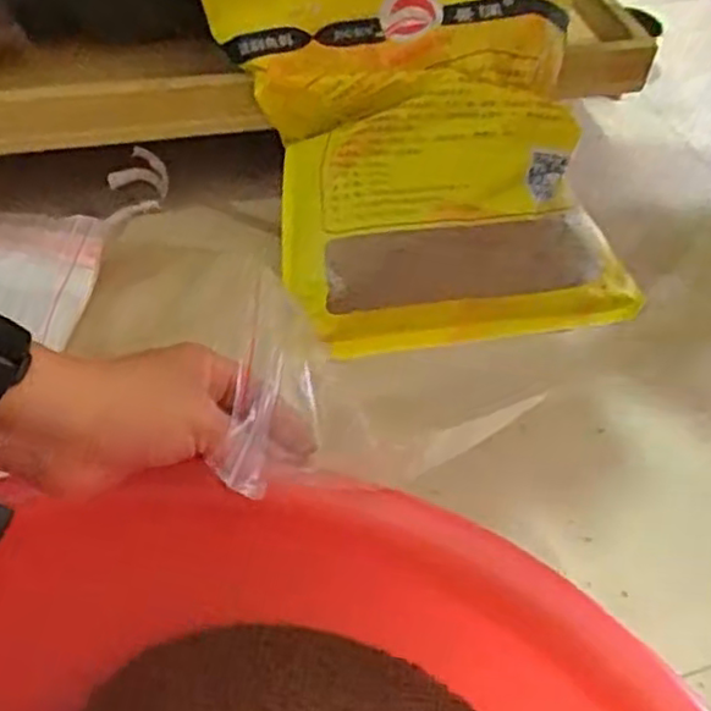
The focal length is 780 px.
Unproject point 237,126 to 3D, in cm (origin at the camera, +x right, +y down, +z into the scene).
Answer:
(-10.6, -20.6, 69.6)

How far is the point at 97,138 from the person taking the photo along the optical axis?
66.6 cm

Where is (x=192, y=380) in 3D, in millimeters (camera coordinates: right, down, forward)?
(-71, 11, 339)

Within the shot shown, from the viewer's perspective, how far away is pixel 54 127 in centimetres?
65.3

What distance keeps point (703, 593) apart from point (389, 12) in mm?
528

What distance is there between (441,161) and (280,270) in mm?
168

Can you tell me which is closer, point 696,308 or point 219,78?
point 219,78

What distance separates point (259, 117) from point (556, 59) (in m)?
0.266

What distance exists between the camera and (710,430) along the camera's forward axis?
25.32 inches

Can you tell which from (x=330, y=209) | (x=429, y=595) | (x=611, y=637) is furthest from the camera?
(x=330, y=209)

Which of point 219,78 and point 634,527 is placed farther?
point 219,78

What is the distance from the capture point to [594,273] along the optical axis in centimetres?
70.3

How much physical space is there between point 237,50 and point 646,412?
45.1 cm

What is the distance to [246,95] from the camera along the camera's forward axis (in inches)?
26.43

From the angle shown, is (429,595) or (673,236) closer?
(429,595)

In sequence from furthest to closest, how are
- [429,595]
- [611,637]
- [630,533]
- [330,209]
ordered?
[330,209] > [630,533] > [429,595] > [611,637]

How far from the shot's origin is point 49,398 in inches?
11.75

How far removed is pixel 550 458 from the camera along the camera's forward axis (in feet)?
1.961

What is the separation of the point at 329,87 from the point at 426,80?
83 millimetres

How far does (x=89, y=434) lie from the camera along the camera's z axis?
12.05 inches

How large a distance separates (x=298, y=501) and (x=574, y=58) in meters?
0.591

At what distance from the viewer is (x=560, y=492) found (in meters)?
0.590

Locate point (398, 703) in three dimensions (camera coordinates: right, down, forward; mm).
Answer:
(23, 185, 426)
